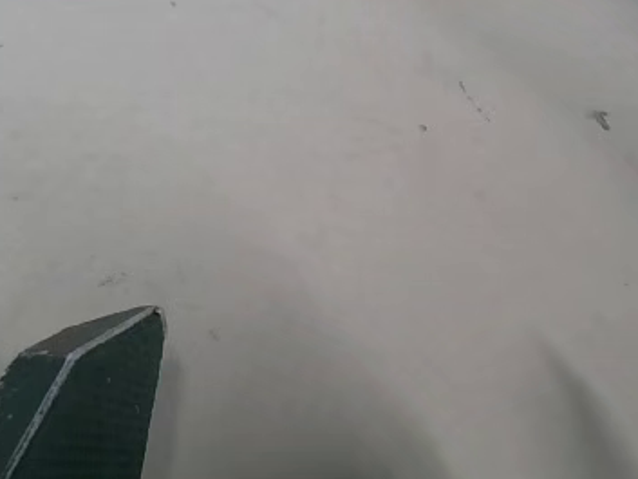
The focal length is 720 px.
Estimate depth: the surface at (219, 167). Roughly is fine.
approximately 16 cm
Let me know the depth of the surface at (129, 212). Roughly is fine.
approximately 15 cm
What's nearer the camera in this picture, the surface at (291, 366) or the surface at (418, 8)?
the surface at (291, 366)
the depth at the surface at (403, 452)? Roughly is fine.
approximately 11 cm
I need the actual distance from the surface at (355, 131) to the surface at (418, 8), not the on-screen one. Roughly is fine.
approximately 7 cm
